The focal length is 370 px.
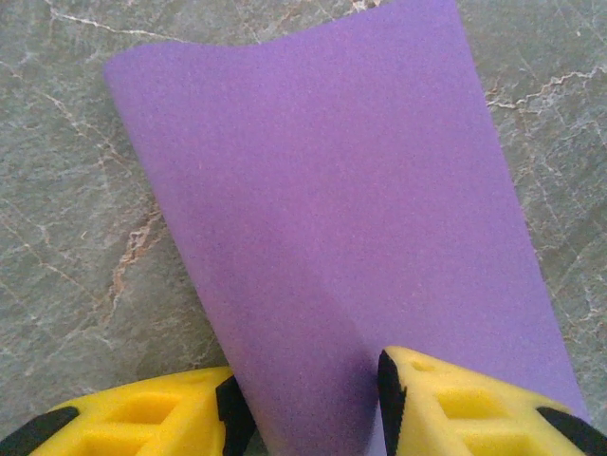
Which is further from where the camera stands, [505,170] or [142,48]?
[505,170]

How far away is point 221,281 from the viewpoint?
0.271 feet

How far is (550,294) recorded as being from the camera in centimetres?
10.8

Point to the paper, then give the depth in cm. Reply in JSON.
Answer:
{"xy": [332, 190], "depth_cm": 9.0}

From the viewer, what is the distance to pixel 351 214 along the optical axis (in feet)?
0.300

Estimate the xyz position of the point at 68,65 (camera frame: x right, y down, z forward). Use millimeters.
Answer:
(-50, -36, 81)

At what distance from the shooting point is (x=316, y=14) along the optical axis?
3.60 inches

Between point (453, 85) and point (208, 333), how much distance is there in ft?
0.293

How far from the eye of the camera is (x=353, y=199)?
91 mm

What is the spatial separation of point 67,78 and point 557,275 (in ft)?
0.450

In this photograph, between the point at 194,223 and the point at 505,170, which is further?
the point at 505,170

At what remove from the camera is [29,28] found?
7.9 cm

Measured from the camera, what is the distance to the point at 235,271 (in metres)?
0.084

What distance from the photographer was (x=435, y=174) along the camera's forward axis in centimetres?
9.7

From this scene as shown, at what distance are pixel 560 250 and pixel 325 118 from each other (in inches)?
3.13

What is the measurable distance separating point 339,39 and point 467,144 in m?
0.043

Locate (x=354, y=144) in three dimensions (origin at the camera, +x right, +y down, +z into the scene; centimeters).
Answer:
(1.4, -2.1, 9.1)
